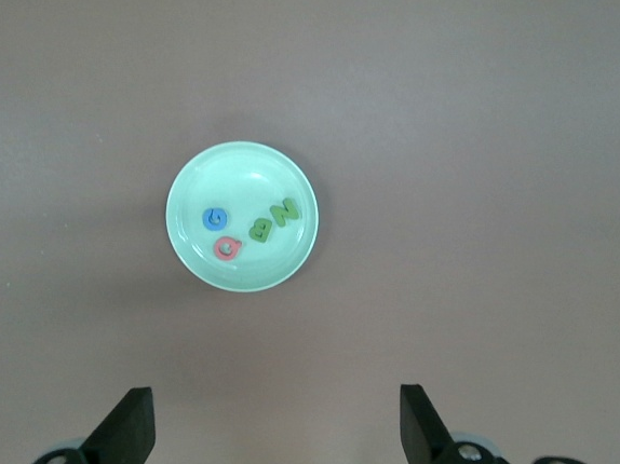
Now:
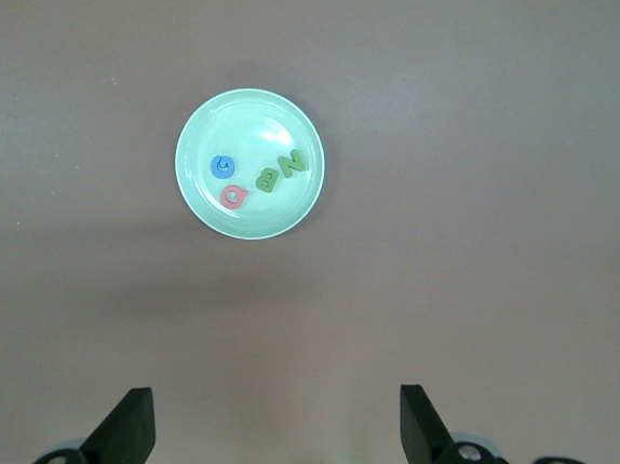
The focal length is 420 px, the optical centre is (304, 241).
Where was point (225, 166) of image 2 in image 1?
[217, 219]
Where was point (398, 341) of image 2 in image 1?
[401, 380]
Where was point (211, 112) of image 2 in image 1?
[199, 166]
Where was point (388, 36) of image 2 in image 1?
[375, 79]
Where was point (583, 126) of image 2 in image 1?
[576, 159]
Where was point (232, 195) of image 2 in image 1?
[226, 247]
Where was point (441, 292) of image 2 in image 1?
[442, 330]
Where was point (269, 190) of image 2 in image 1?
[263, 240]
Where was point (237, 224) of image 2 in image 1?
[233, 276]
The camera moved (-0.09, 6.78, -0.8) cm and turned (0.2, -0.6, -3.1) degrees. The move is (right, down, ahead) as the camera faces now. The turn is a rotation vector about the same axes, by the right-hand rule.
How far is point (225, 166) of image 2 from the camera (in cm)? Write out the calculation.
Match in image 1: (217, 219)
Lens distortion: small
Corrected for the turn = (217, 219) rotated by (-0.2, 0.6, 3.1) degrees = (223, 216)
Parallax in y = 216 - 166 = 50 px
Pixels from centre = 216 - 241 = -25 px
Depth = (focal length · move down - pixels from centre · move ahead) / parallax = (420 · 6.78 - (-25) · (-0.8)) / 50 = (2847.6 - 20) / 50 = 2827.6 / 50 = 56.6 cm
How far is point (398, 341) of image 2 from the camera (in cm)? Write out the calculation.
Match in image 1: (401, 380)
Lens distortion: small
Corrected for the turn = (401, 380) rotated by (-0.2, 0.6, 3.1) degrees = (398, 387)
Parallax in y = 387 - 341 = 46 px
Pixels from centre = 387 - 241 = 146 px
Depth = (focal length · move down - pixels from centre · move ahead) / parallax = (420 · 6.78 - 146 · (-0.8)) / 46 = (2847.6 - (-116.8)) / 46 = 2964.4 / 46 = 64.4 cm
